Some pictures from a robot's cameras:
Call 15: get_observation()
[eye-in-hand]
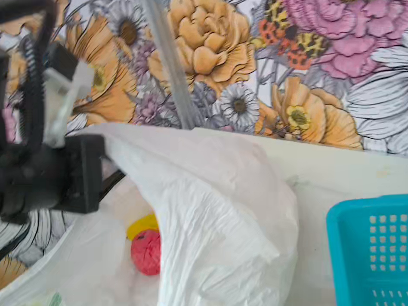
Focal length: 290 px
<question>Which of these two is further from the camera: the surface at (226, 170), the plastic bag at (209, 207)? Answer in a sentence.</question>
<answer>The surface at (226, 170) is the more distant one.</answer>
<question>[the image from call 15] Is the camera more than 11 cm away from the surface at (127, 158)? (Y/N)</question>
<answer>Y.</answer>
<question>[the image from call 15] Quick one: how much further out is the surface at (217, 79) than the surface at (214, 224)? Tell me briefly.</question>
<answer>Estimated 51.3 cm.</answer>
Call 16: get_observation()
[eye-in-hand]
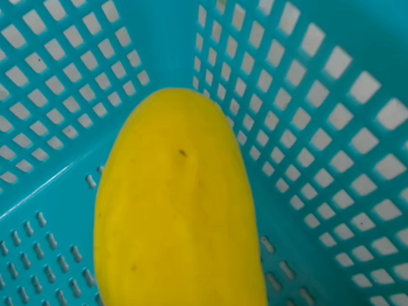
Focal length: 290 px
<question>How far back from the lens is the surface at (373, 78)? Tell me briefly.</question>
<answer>Looks like 8.4 cm.</answer>
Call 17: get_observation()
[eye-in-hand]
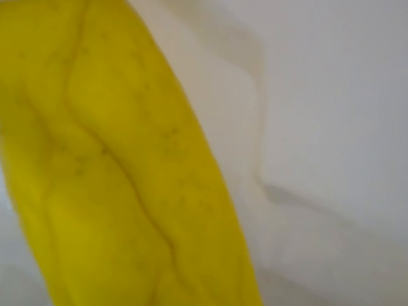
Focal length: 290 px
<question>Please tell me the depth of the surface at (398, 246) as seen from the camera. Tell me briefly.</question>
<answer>Somewhere near 13.0 cm.</answer>
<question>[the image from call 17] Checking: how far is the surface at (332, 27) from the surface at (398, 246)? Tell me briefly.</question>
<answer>Somewhere around 12.4 cm.</answer>
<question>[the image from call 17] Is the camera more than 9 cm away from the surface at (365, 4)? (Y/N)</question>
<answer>Y.</answer>
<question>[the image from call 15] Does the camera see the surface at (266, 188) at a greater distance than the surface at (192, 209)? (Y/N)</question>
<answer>Y.</answer>
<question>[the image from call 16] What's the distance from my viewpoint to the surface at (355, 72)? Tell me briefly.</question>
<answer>Somewhere near 8.7 cm.</answer>
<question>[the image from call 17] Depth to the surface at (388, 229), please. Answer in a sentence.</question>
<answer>The depth is 13.5 cm.</answer>
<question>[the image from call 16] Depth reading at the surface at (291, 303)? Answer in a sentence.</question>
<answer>It's roughly 14.3 cm from the lens.</answer>
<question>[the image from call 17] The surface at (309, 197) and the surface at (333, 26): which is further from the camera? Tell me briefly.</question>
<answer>The surface at (333, 26).</answer>
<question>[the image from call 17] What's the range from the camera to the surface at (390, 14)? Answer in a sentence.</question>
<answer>I'd say 19.2 cm.</answer>
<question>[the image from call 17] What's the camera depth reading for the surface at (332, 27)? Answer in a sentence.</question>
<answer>It's about 18.7 cm away.</answer>
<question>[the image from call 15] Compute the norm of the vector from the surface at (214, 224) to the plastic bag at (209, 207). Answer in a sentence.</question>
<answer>I'd say 1.7 cm.</answer>
